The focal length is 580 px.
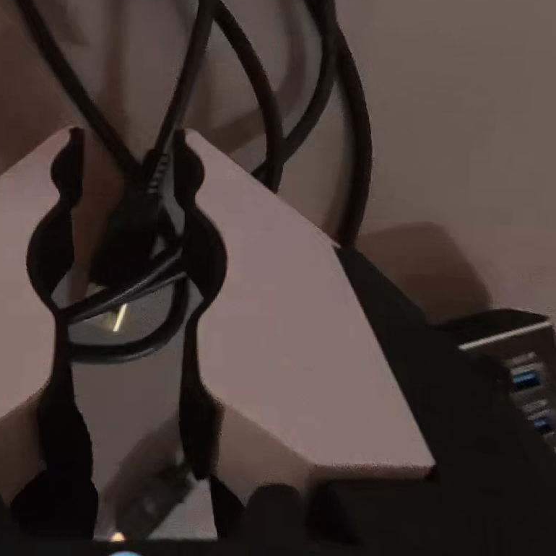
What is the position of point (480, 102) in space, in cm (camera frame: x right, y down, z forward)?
(6.5, -6.2, 21.4)

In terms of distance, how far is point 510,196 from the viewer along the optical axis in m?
0.220

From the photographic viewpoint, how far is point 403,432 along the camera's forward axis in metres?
0.076

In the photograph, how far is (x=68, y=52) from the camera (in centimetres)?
16.1

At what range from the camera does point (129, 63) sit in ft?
0.553

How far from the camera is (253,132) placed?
0.186 m

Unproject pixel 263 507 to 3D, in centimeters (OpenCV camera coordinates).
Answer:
(-0.3, 2.3, 6.5)

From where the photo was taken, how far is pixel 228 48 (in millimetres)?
180

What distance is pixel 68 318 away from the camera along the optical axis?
0.506 feet

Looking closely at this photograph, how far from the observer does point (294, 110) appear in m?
0.190

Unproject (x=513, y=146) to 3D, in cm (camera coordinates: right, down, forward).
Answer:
(7.6, -4.8, 22.0)

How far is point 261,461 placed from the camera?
7.3 centimetres
